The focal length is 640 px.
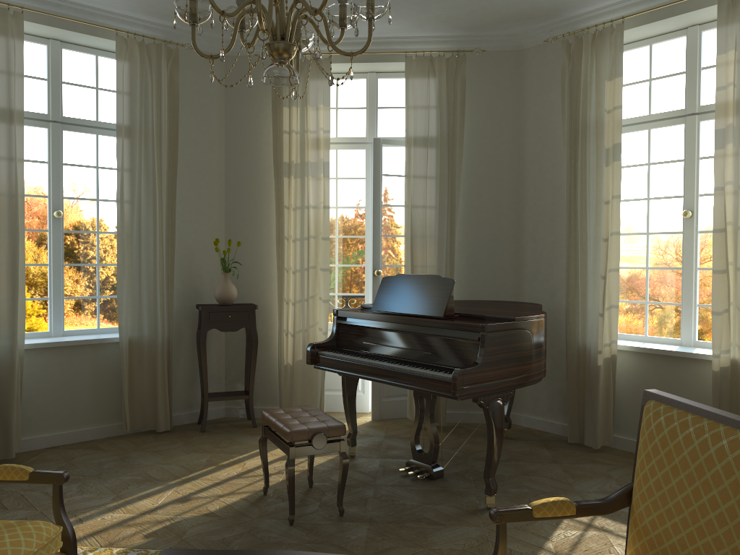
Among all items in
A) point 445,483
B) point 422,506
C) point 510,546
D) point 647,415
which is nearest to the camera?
point 647,415

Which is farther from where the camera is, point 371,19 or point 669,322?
point 669,322

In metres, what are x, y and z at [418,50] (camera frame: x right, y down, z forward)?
(0.44, -2.06, 5.84)

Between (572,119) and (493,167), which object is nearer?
(572,119)

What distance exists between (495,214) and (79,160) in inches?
148

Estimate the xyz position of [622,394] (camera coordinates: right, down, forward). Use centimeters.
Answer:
(206, 96, 523)

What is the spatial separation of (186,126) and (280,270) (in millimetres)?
1591

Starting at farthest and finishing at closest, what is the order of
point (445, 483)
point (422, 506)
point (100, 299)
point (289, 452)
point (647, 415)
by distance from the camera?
1. point (100, 299)
2. point (445, 483)
3. point (422, 506)
4. point (289, 452)
5. point (647, 415)

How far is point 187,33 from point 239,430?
362cm

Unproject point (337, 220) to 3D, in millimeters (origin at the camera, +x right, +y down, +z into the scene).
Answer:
(-323, -577, 6439)

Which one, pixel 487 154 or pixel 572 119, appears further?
pixel 487 154

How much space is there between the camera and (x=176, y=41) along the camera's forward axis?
229 inches

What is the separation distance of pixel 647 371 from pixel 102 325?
15.3 ft

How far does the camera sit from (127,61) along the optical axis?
213 inches

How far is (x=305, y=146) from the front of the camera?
5.96m

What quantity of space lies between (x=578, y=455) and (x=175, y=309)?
3710mm

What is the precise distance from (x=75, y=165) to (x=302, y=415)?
3.25 meters

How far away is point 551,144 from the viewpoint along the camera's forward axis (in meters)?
5.71

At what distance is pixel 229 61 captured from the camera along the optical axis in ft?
20.2

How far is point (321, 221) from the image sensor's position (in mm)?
6034

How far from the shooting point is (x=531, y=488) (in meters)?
4.32

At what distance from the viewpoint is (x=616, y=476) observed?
180 inches

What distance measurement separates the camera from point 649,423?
2131mm
